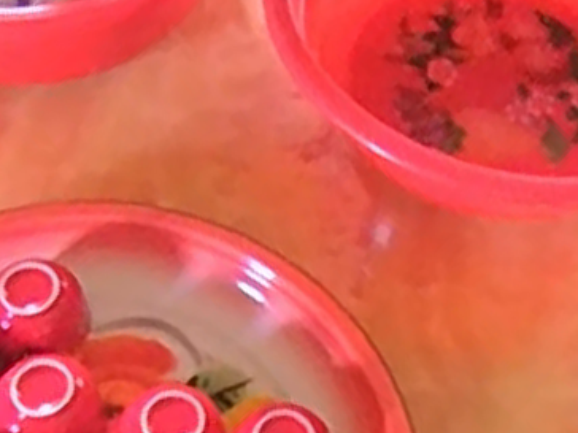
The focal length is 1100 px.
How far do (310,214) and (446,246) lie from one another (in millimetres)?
85

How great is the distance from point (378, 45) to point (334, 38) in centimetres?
3.5

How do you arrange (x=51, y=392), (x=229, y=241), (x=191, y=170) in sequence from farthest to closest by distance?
(x=191, y=170), (x=229, y=241), (x=51, y=392)

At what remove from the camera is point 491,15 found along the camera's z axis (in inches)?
29.97

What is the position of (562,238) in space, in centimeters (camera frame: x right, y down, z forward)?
(16.7, 1.4, 66.9)

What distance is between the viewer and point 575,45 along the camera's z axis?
29.63 inches

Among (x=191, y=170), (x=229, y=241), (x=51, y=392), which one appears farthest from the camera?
(x=191, y=170)

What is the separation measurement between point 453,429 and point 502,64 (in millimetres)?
266

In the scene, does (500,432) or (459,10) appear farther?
(459,10)

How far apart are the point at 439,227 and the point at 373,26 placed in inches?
6.43

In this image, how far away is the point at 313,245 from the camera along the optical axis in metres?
0.658

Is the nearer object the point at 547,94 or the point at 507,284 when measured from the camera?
the point at 507,284

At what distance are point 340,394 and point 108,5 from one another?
260 millimetres

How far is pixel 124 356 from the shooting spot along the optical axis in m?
0.606

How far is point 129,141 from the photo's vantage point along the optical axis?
2.286 feet

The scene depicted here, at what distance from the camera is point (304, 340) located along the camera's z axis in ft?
1.972

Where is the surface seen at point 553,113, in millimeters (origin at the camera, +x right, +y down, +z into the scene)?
(174, -68, 716)

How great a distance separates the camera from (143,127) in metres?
0.703

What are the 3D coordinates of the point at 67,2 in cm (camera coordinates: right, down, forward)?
(-12.9, -12.5, 64.4)

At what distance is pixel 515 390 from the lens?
0.610 metres

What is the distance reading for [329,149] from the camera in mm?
702

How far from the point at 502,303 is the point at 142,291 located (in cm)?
20.8

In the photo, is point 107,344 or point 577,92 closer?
point 107,344
